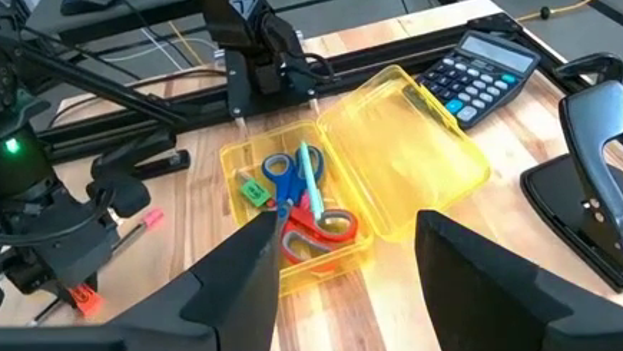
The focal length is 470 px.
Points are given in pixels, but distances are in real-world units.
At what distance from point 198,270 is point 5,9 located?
33.0cm

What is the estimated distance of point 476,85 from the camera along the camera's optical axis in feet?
1.924

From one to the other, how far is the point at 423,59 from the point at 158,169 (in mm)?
402

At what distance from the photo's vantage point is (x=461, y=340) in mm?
83

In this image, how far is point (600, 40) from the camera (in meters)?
2.091

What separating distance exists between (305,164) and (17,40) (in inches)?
12.22

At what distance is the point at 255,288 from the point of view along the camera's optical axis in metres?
0.079

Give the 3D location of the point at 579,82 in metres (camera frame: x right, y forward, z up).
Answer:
(0.340, 0.580, 0.119)

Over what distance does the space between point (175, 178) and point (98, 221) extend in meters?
0.202

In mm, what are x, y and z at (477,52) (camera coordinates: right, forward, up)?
(226, 620, 168)

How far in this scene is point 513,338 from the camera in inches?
2.62

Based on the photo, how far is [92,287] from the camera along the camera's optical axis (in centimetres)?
48.1

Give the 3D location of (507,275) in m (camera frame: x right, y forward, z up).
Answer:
(0.030, 0.073, -0.015)

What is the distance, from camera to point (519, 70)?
0.579 m

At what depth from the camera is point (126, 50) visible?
2601 millimetres

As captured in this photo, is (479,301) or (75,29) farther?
(75,29)

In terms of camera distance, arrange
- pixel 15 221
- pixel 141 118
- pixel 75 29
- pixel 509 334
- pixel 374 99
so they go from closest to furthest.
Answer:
1. pixel 509 334
2. pixel 15 221
3. pixel 374 99
4. pixel 141 118
5. pixel 75 29

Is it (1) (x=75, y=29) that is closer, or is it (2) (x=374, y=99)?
(2) (x=374, y=99)

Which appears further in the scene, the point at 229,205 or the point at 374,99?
the point at 374,99

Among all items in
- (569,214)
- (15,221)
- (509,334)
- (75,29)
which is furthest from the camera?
(75,29)

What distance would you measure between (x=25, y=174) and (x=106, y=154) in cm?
25.4

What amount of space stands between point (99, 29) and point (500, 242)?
2.689 ft

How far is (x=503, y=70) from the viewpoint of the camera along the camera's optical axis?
0.588 metres
